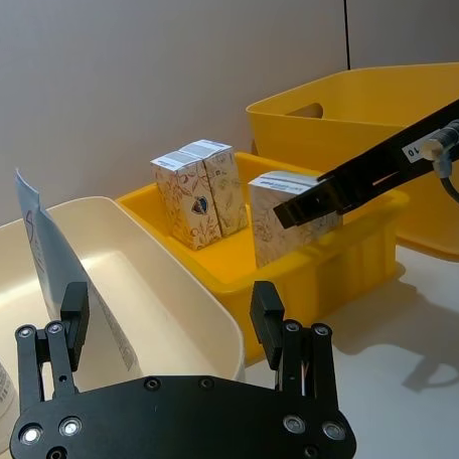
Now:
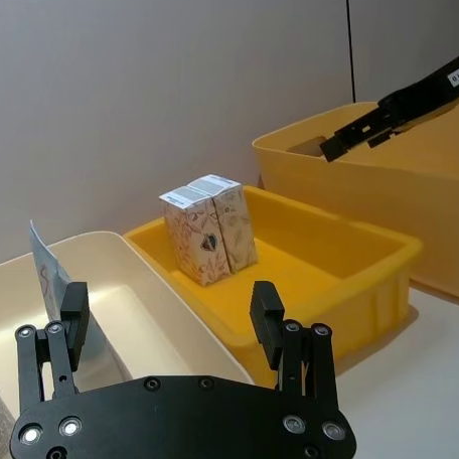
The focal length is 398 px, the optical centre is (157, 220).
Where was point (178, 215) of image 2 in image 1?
[169, 178]
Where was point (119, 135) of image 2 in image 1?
[111, 99]
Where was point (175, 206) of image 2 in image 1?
[166, 169]
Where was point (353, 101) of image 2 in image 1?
[348, 67]
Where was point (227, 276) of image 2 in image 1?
[219, 239]
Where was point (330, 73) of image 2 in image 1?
[326, 39]
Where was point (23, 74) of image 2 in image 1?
[13, 35]
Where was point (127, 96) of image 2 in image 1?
[119, 59]
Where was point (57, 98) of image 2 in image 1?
[48, 60]
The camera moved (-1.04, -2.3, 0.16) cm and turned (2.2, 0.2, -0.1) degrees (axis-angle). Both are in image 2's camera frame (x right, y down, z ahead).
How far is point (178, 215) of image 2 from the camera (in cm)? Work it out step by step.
Same point in image 1: (169, 178)
Lens distortion: small
Without the rotation = (169, 178) rotated by (-2.2, -0.2, 0.1) degrees = (168, 193)
Shift in y = 193 − 215 = -22 px
Pixels from centre = 193 − 220 = -27 px
Depth = (focal length × move down − pixels from centre × move ahead) ÷ shift = (398 × (-2.3) − (-27) × 0.16) ÷ (-22) = (-915.4 − (-4.32)) ÷ (-22) = -911.08 ÷ (-22) = 41.4 cm
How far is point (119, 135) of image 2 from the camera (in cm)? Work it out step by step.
Same point in image 1: (111, 99)
Lens distortion: small
Without the rotation = (111, 99) rotated by (-2.2, -0.2, 0.1) degrees = (110, 115)
Shift in y = 115 − 135 = -20 px
Pixels from centre = 115 − 220 = -105 px
Depth = (focal length × move down − pixels from centre × move ahead) ÷ shift = (398 × (-2.3) − (-105) × 0.16) ÷ (-20) = (-915.4 − (-16.8)) ÷ (-20) = -898.6 ÷ (-20) = 44.9 cm
